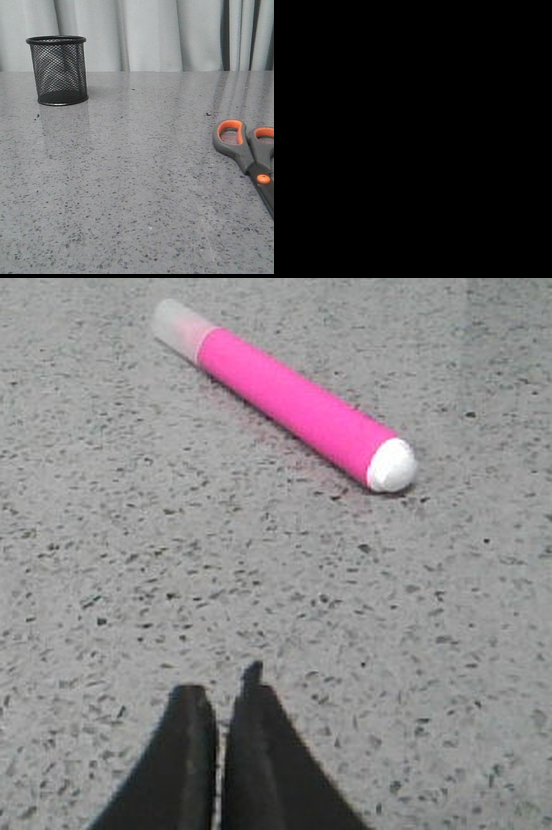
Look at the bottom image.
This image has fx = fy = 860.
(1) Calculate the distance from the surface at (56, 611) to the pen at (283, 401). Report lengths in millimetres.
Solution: 97 millimetres
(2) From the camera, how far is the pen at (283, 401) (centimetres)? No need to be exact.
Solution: 26 centimetres
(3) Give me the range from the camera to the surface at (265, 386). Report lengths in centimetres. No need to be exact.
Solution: 26 centimetres
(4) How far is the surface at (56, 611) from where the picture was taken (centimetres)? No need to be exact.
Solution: 20 centimetres
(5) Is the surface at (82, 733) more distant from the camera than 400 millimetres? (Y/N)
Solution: N
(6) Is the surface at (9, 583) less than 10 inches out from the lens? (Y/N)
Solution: Y
